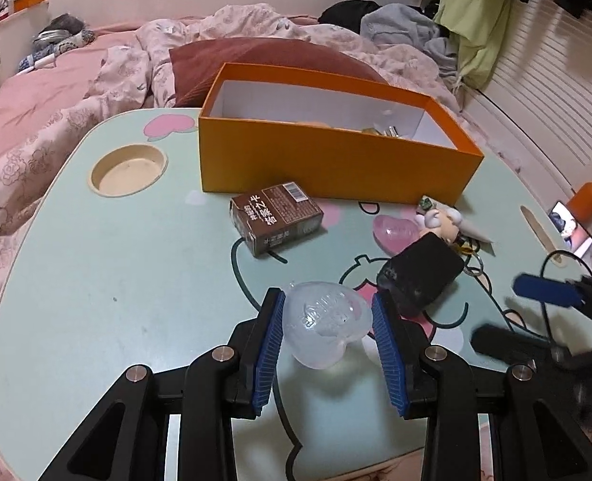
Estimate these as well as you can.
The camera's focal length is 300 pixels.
### What distance separates the brown carton located at (277,218) from the camera?
Roughly 19.5 centimeters.

### How far does the camera sit from the table located at (88,285)?
Roughly 16.0 centimeters.

### Tell me which of point (348,304) and the orange box located at (328,160) is more distant from the lens.
The orange box located at (328,160).

### Between the orange box located at (328,160) and the table located at (88,285), what's the distance?
Roughly 19.4 centimeters.

### Give me the range from the camera to point (154,325).
Roughly 15.5 centimeters.

### quick q: point (352,72) farther from cam than point (95,275)?
Yep.

### Estimate the distance from the camera to point (128,288).
Roughly 16.6 centimeters.

